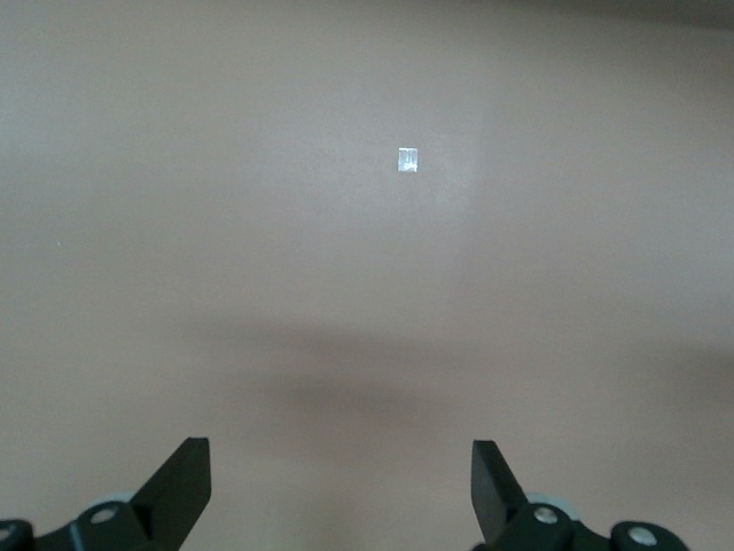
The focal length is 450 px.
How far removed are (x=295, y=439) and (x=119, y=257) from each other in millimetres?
343

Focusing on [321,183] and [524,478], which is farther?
[524,478]

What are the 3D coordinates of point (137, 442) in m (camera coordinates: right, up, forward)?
(-0.331, -0.230, 0.625)

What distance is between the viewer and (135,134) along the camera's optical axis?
22.35 inches

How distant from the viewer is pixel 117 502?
107 millimetres

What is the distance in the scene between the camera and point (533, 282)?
0.596m

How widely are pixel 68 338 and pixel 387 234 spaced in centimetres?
45.9

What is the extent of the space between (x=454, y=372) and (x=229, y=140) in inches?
16.86

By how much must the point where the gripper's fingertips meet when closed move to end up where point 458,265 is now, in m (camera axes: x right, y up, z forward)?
(0.127, 0.082, 0.428)

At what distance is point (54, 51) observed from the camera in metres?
0.554

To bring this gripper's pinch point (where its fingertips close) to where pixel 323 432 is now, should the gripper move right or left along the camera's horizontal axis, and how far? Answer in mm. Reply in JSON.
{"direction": "left", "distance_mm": 55}

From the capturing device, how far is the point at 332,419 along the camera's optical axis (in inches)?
24.45

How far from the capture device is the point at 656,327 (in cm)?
60.4

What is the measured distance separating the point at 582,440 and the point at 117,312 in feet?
2.197

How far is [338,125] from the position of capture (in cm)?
56.7

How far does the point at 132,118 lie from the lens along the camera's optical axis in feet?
1.854

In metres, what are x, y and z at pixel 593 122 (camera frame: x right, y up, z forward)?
(0.286, 0.203, 0.567)

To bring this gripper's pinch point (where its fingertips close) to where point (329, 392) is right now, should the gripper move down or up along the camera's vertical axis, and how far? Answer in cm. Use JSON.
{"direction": "down", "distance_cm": 9.2}

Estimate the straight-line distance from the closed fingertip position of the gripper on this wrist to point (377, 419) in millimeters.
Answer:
476

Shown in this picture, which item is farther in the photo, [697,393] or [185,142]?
[697,393]

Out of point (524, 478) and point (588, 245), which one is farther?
point (524, 478)

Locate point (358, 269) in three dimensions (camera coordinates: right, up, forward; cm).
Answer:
(-1.6, 1.5, 59.3)

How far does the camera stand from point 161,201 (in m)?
0.580

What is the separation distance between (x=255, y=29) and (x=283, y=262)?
0.293 meters

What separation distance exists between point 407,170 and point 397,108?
0.257 ft
